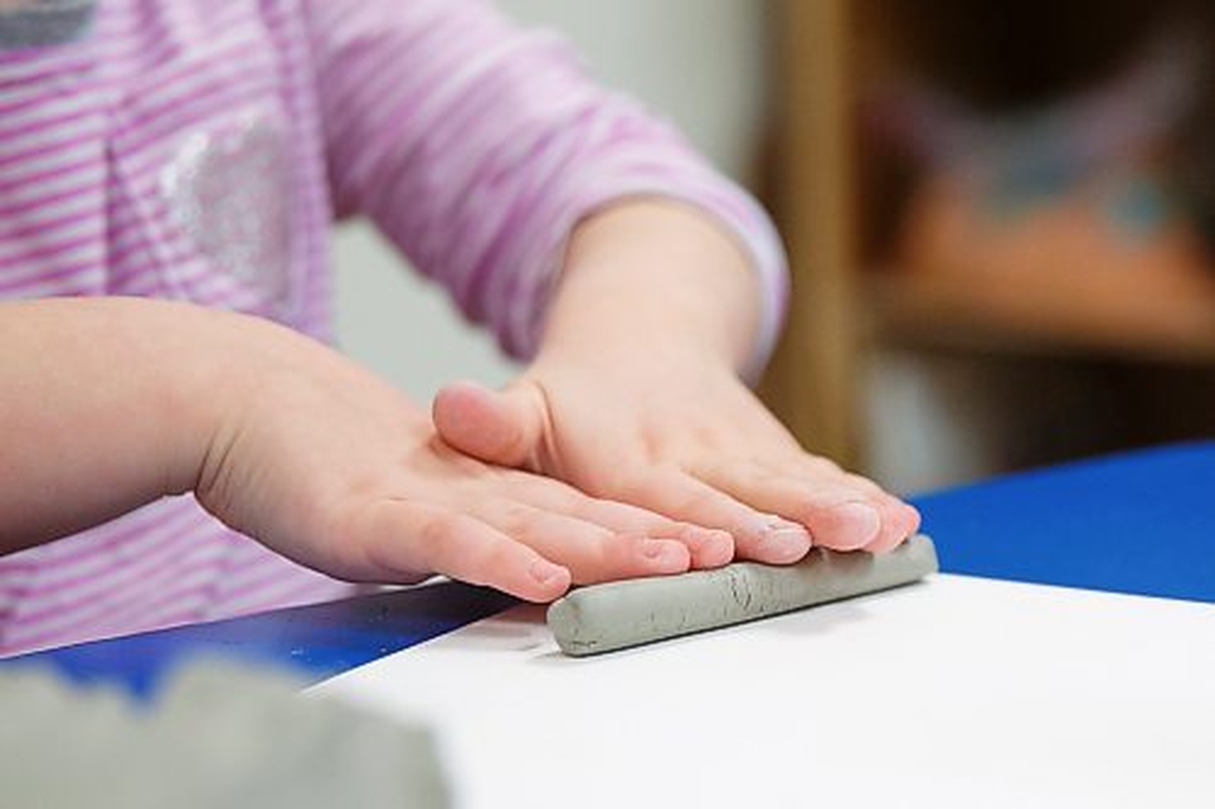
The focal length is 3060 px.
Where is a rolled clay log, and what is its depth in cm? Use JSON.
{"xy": [725, 593], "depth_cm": 67.1}
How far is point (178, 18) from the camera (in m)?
0.903
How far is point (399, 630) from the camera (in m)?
0.677
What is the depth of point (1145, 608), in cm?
68.1
